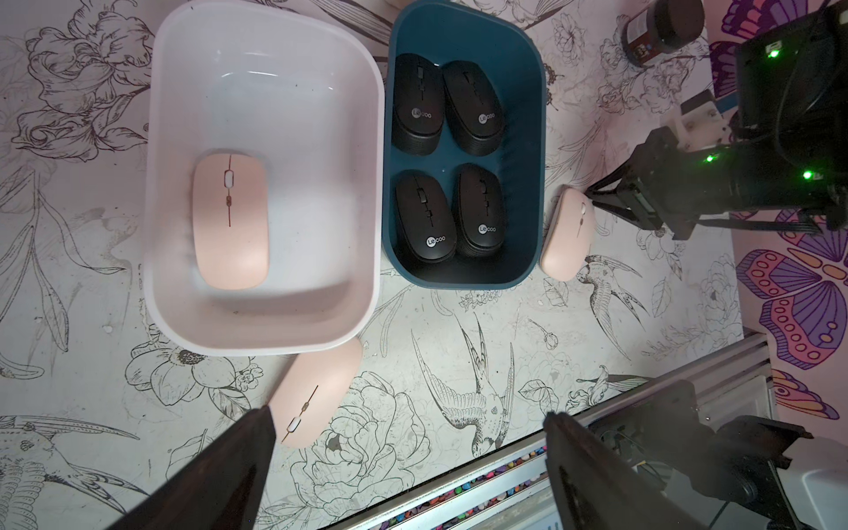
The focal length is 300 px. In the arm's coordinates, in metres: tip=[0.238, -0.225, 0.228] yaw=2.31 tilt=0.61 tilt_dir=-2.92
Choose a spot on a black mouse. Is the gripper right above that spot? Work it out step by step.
Black mouse: at (472, 107)
Where the gripper would land: (349, 336)
Error right in the picture ≈ 0.133 m
Error up in the picture ≈ 0.214 m
Picture right, in the arm's axes = (cos(yaw), sin(yaw)) = (cos(2.31), sin(2.31)) = (-0.674, 0.739)
Picture up, in the arm's axes = (-sin(yaw), cos(yaw)) = (-0.739, -0.674)
Move = error right × picture right + error up × picture up = 0.133 × (-0.674, 0.739) + 0.214 × (-0.739, -0.674) = (-0.248, -0.046) m
Target = tip + move = (0.238, -0.225) + (-0.248, -0.046) = (-0.010, -0.271) m
Length of the move = √((-0.248)² + (-0.046)²) = 0.252 m
Lined up (within 0.02 m)? 0.252 ≥ 0.02, so no
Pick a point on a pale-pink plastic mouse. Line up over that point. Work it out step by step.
Pale-pink plastic mouse: at (310, 392)
Where the gripper would land: (349, 336)
Error right in the picture ≈ -0.029 m
Error up in the picture ≈ -0.053 m
Picture right, in the arm's axes = (cos(yaw), sin(yaw)) = (cos(2.31), sin(2.31)) = (-0.674, 0.739)
Picture up, in the arm's axes = (-sin(yaw), cos(yaw)) = (-0.739, -0.674)
Move = error right × picture right + error up × picture up = -0.029 × (-0.674, 0.739) + (-0.053) × (-0.739, -0.674) = (0.059, 0.014) m
Target = tip + move = (0.238, -0.225) + (0.059, 0.014) = (0.297, -0.211) m
Length of the move = √(0.059² + 0.014²) = 0.061 m
Already lined up (within 0.02 m)? 0.061 ≥ 0.02, so no
